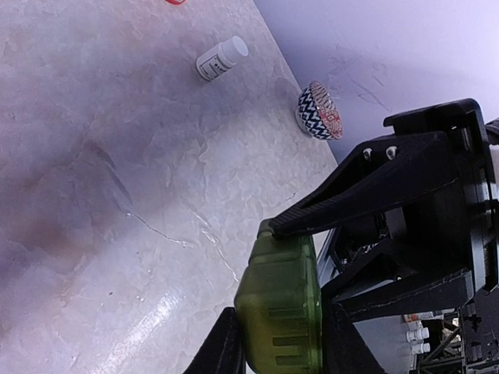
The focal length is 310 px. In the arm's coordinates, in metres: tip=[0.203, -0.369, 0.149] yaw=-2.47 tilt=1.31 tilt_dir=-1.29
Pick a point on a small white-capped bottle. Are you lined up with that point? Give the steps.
Small white-capped bottle: pixel (223, 57)
Where the gripper would land if lowered vertically: (104, 323)
Offset right in the picture ≈ 0.033 m
Offset up in the picture ≈ 0.283 m
Picture right, in the arm's axes = (cos(yaw), sin(yaw)) = (cos(-2.47), sin(-2.47)) = (-0.783, -0.622)
Picture up, in the arm's axes = (-sin(yaw), cos(yaw)) = (0.622, -0.783)
Move = offset right × picture right + offset up × picture up = 0.033 × (-0.783, -0.622) + 0.283 × (0.622, -0.783) = (0.150, -0.242) m
Goal = tip + move = (0.203, -0.369) + (0.150, -0.242) = (0.353, -0.611) m
Length of the move = √(0.150² + (-0.242)²) = 0.285 m
Lined up (within 0.02 m)? 0.285 ≥ 0.02, so no
